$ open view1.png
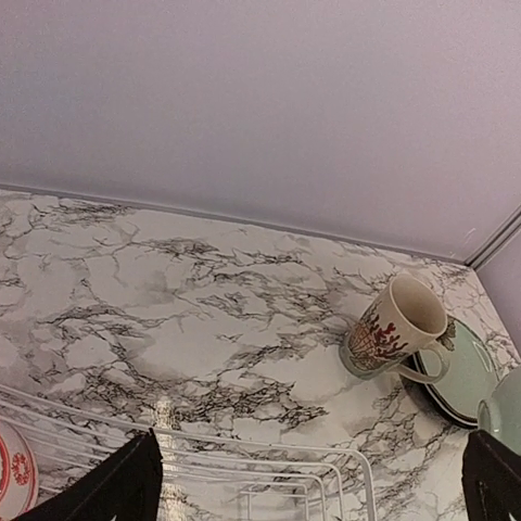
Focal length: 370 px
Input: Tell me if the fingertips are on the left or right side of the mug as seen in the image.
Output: Left.
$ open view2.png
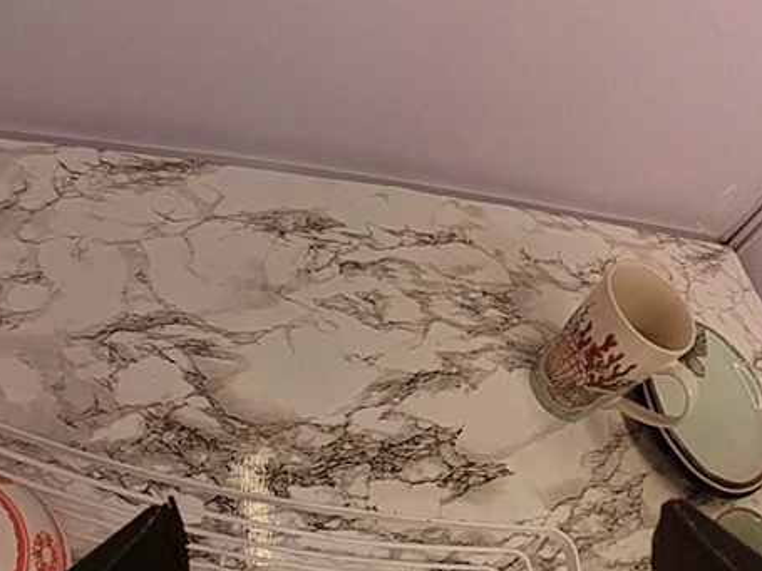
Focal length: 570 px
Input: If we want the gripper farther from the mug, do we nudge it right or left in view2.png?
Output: Left.
